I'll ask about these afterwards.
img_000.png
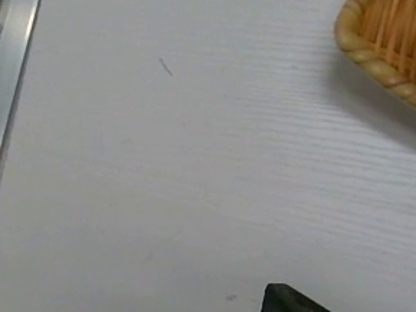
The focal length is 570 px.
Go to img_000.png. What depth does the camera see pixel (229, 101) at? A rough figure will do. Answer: About 33 cm.
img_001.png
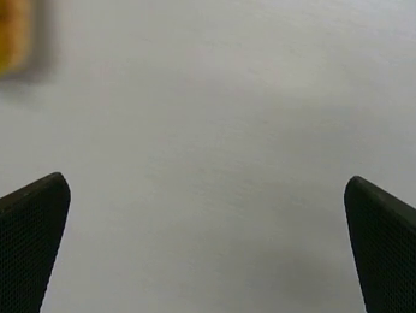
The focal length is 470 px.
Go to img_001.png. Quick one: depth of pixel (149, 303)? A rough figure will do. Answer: That's 40 cm.
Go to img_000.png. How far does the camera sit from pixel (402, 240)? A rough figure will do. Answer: Somewhere near 30 cm.
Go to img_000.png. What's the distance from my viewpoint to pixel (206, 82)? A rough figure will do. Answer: Maybe 33 cm.
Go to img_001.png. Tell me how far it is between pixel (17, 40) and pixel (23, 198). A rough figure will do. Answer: Straight line: 28 cm.
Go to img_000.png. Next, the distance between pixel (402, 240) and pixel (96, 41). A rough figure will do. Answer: ~21 cm
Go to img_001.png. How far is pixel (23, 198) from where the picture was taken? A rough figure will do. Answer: The depth is 12 cm.
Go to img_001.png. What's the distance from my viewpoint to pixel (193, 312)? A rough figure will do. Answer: Somewhere near 39 cm.
